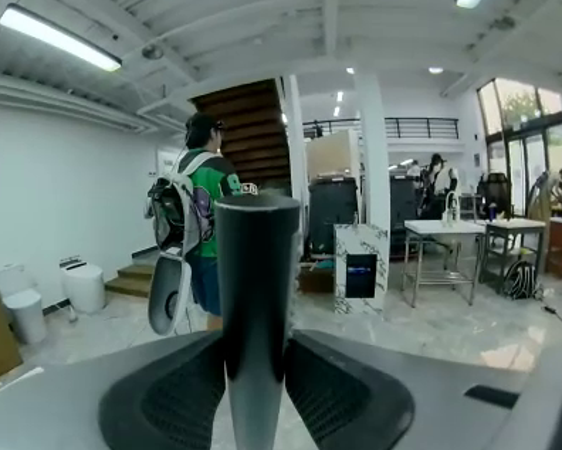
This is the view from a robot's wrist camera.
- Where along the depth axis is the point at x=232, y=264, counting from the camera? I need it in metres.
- 0.07 m.
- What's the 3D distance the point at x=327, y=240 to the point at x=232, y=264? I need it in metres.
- 2.62 m.
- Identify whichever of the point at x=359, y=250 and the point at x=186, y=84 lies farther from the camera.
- The point at x=186, y=84.
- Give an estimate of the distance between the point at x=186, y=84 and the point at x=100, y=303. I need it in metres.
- 3.08 m.
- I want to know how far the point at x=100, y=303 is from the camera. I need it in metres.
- 1.88 m.
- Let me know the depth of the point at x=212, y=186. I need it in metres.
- 1.01 m.
